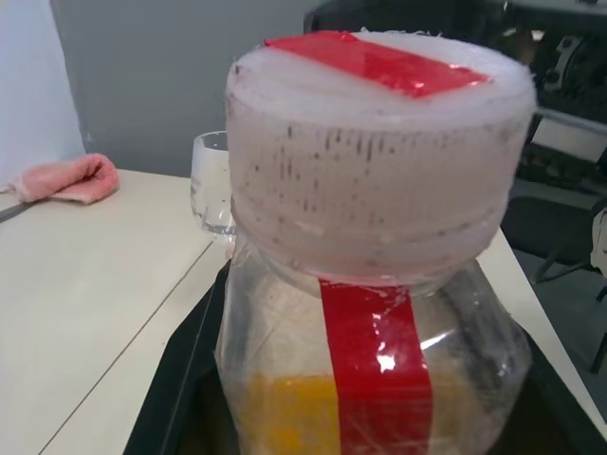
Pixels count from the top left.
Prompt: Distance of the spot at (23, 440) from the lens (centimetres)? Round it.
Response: 24

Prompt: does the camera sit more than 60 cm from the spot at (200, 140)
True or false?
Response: False.

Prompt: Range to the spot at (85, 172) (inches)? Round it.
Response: 22

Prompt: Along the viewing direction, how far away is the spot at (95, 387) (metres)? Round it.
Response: 0.28

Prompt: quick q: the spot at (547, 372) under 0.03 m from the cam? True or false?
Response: False.

